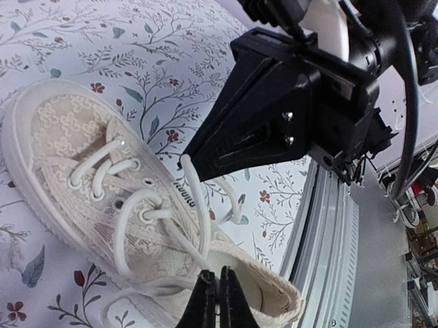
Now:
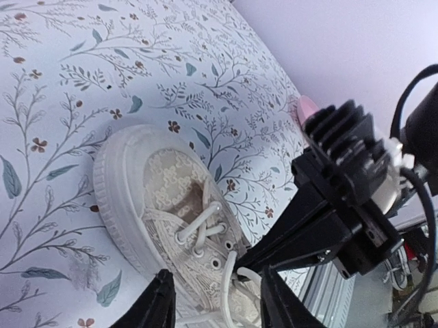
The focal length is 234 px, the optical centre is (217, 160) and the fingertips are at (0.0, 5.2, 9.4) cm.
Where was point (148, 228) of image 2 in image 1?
[38, 179]
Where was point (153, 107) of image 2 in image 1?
[73, 74]
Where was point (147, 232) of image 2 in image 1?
[38, 183]
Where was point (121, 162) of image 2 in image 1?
[11, 118]
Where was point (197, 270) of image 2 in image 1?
[94, 218]
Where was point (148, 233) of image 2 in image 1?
[40, 184]
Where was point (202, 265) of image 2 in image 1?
[100, 210]
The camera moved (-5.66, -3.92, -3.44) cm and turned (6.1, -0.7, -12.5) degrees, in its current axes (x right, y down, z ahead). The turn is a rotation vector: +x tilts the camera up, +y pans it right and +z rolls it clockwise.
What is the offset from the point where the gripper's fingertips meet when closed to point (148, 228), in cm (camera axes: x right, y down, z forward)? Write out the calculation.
Match in image 1: (38, 179)
Lens distortion: too large to triangulate
Depth ≈ 14.0 cm
Right of the camera ≈ -4.4 cm
Down from the camera ≈ 4.3 cm
Offset = (right, down, depth) - fingertips = (-4.4, 4.3, 14.0) - (0.0, 5.2, 9.4) = (-4.4, -0.9, 4.6) cm
Is that point where the fingertips would close? no
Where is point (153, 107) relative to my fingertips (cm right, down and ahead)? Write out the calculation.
Match in image 1: (73, 74)
Lens distortion: too large to triangulate
Depth ≈ 24.8 cm
Right of the camera ≈ -7.0 cm
Down from the camera ≈ -5.9 cm
Offset = (right, down, depth) - fingertips = (-7.0, -5.9, 24.8) - (0.0, 5.2, 9.4) = (-7.0, -11.1, 15.4) cm
Is that point where the fingertips would close? no
